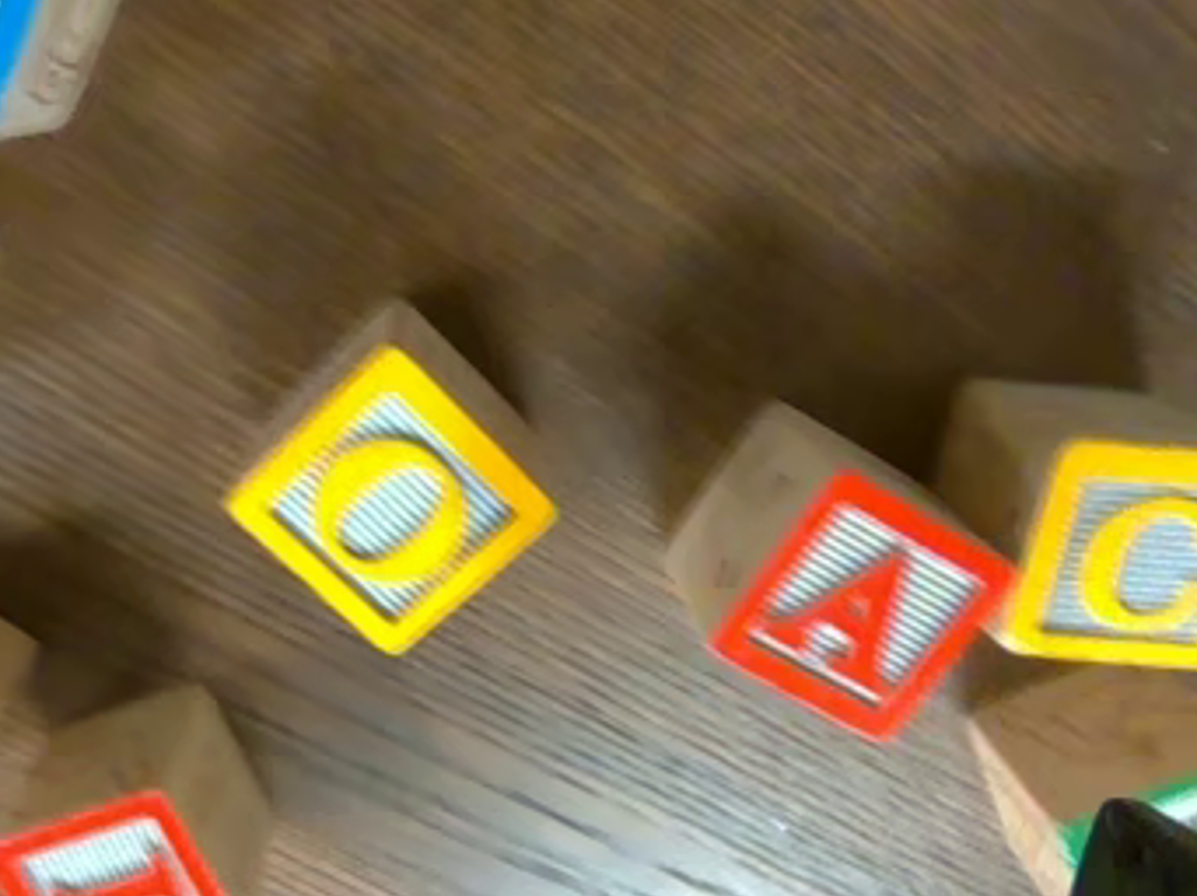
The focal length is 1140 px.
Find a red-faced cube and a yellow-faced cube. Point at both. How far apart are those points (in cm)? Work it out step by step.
Red-faced cube: at (841, 589), depth ≈ 14.5 cm
Yellow-faced cube: at (1114, 491), depth ≈ 14.1 cm
Offset across the image ≈ 3.5 cm
Depth offset = 14.5 - 14.1 = 0.4 cm
Total distance = √(offset across the image² + depth offset²) = √(3.5² + 0.4²) = 3.5 cm
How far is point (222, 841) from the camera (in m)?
0.168
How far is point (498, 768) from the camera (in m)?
0.190
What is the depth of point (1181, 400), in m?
0.168
